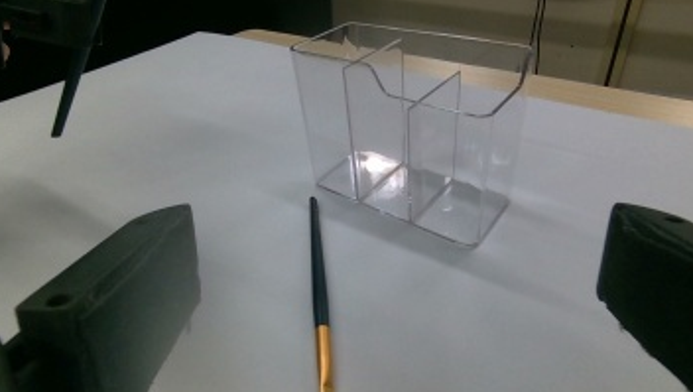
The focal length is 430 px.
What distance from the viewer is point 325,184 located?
11.94 inches

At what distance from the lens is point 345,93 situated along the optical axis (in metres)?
0.241

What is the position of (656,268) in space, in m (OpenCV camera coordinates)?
(0.054, 0.013, 0.073)

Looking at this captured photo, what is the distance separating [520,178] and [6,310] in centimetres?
32.8

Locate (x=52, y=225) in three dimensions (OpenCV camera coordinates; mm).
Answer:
(-209, 21, 307)

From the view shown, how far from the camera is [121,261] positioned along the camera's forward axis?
2.61 inches

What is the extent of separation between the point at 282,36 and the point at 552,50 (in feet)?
3.455

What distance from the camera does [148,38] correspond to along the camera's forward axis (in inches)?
43.43

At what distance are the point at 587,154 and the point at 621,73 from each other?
1258 mm

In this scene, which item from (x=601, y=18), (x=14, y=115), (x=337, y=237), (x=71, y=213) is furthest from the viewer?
(x=601, y=18)

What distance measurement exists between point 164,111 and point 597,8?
4.308 ft

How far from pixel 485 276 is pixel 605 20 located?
4.454 feet

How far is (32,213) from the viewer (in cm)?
32.1

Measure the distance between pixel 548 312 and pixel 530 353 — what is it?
0.089ft

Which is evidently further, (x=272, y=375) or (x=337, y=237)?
(x=337, y=237)

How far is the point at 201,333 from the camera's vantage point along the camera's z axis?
0.721 ft

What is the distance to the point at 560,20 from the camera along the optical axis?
1312 mm

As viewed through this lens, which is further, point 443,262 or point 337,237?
point 337,237

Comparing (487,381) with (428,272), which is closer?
(487,381)

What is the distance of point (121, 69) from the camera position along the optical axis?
1.877ft

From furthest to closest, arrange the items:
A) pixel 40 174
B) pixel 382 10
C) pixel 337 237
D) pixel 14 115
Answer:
pixel 382 10
pixel 14 115
pixel 40 174
pixel 337 237

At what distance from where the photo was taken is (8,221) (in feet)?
1.032

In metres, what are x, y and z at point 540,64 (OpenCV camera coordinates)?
(0.659, -0.448, 1.424)
